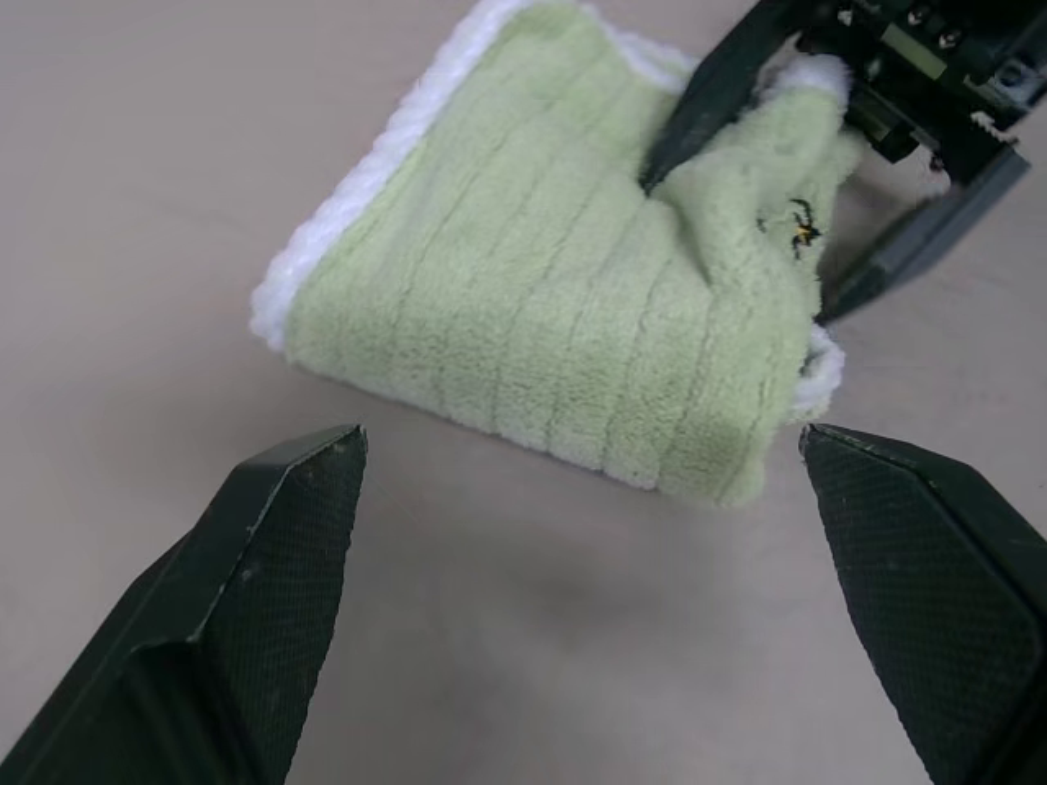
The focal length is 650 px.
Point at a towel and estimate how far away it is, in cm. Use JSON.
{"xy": [493, 278], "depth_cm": 14.0}
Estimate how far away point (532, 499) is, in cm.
16.0
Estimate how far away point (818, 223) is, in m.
0.173
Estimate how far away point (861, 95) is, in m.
0.185
